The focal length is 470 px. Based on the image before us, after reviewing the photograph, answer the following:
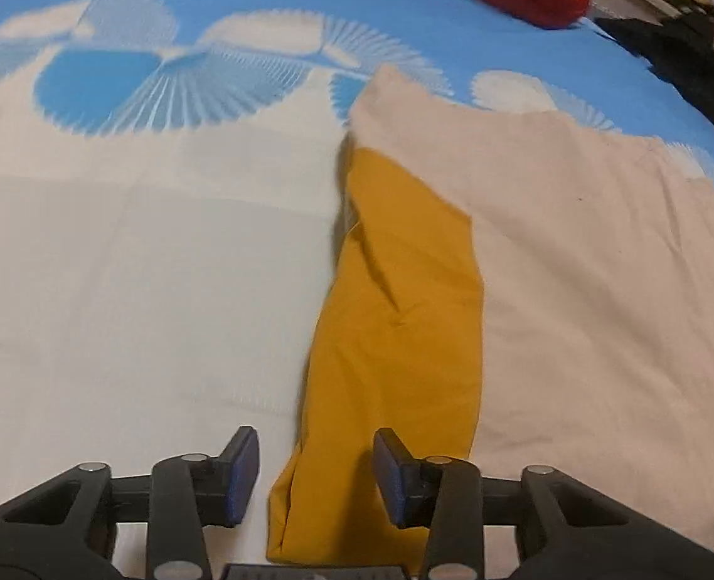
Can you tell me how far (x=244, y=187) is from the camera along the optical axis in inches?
12.21

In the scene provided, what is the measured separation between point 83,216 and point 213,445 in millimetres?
177

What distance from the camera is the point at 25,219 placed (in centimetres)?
25.6

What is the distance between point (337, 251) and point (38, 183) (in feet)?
0.731

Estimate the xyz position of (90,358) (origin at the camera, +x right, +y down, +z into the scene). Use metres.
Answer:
(-0.141, 0.035, 0.217)

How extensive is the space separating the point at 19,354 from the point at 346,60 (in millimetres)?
409

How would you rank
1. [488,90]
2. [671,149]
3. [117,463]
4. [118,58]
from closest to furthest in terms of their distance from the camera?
[117,463]
[118,58]
[488,90]
[671,149]

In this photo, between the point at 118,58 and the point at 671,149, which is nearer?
the point at 118,58

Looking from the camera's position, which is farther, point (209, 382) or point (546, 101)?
point (546, 101)

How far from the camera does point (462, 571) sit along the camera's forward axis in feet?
0.195

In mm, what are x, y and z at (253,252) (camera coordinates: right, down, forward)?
(-63, -23, 279)

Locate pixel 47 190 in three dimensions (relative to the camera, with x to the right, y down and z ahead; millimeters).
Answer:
(-215, -75, 273)

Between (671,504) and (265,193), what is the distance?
33.7cm

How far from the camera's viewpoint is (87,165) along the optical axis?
29.3cm

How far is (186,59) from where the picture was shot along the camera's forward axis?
39.7 centimetres

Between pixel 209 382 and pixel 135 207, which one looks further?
pixel 135 207

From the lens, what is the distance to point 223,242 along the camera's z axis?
279mm

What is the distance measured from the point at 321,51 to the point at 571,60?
0.458 metres

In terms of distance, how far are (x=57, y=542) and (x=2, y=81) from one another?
0.486 m

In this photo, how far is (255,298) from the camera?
0.858 ft

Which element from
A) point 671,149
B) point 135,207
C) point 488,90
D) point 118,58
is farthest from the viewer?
point 671,149

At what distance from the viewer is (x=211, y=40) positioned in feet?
1.409

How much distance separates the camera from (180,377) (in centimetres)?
22.5
